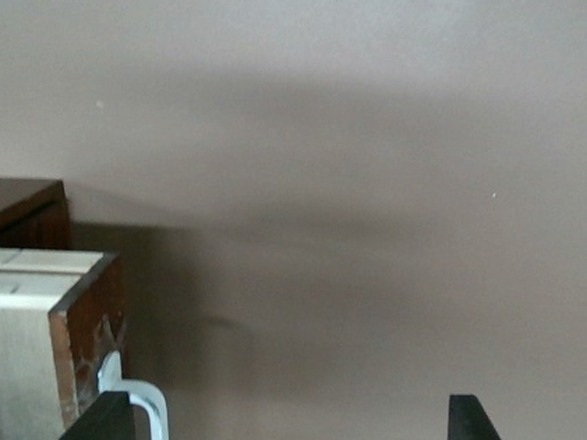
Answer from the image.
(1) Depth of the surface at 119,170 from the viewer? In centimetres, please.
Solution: 46.7 centimetres
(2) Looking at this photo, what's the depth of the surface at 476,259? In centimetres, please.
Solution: 46.6 centimetres
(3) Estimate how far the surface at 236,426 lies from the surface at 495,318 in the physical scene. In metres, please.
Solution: 0.276 metres
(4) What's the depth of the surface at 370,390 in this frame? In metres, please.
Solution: 0.522 metres
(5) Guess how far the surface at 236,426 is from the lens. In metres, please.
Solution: 0.551 metres
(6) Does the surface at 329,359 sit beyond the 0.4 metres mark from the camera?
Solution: yep
